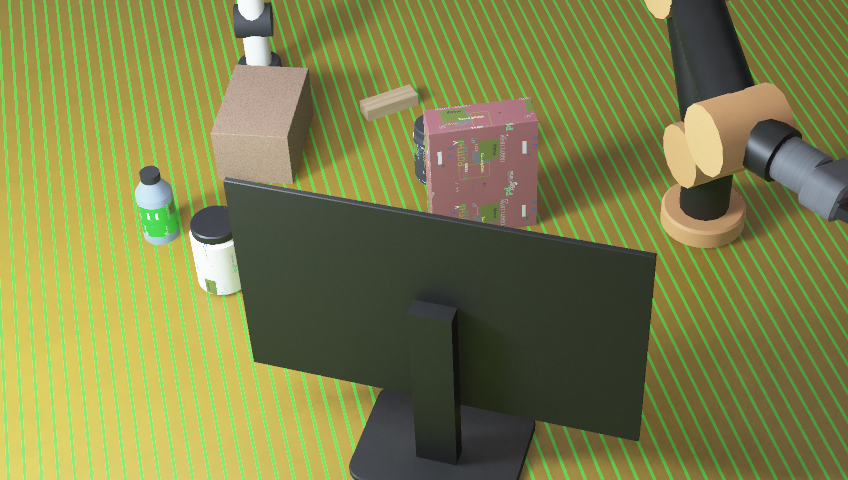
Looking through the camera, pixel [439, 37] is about 2.7 m away.
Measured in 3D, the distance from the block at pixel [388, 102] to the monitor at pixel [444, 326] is 0.8 m.
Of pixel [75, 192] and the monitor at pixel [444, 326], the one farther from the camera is pixel [75, 192].
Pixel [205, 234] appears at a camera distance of 2.2 m.
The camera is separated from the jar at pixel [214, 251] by 2.2 m.
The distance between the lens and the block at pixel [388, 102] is 2.5 m.
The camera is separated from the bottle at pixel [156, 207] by 2.3 m.
